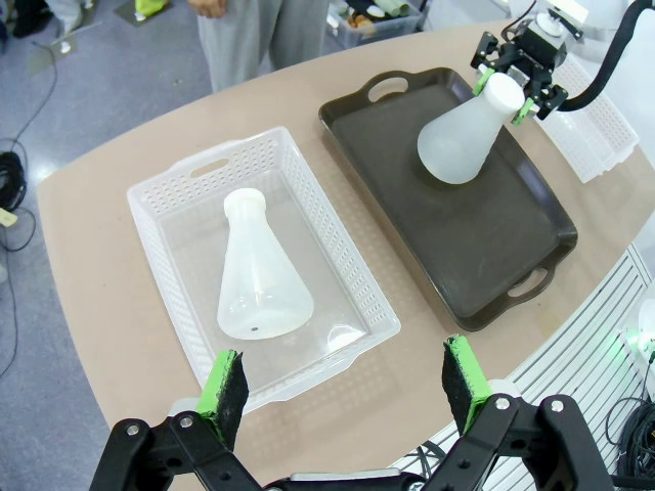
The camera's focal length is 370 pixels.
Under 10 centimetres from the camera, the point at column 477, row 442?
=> yep
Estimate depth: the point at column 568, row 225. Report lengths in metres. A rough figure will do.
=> about 0.52 metres
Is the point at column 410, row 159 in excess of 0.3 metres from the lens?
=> yep
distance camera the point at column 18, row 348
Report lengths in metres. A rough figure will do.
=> about 1.12 metres
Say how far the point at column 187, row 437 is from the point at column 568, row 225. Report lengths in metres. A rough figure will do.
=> about 0.62 metres
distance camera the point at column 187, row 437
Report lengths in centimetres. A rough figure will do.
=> about 9 centimetres
